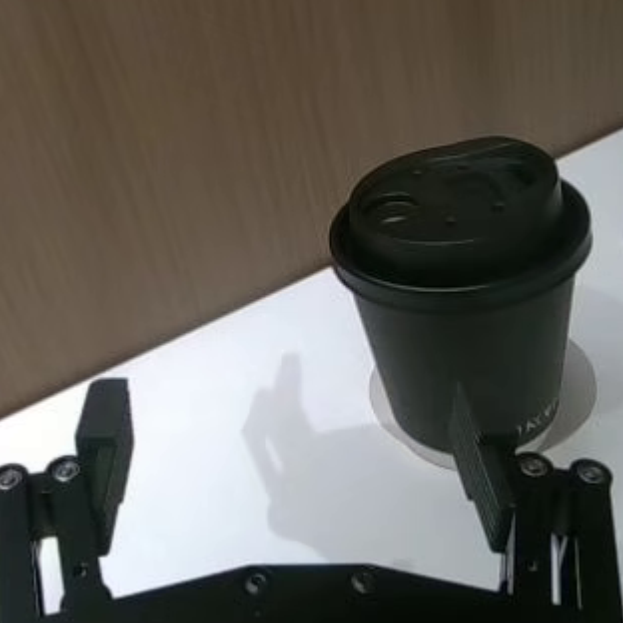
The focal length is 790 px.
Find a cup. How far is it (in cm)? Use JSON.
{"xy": [458, 242], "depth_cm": 24.4}
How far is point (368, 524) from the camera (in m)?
0.290
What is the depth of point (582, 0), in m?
0.464
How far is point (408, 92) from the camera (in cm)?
43.4
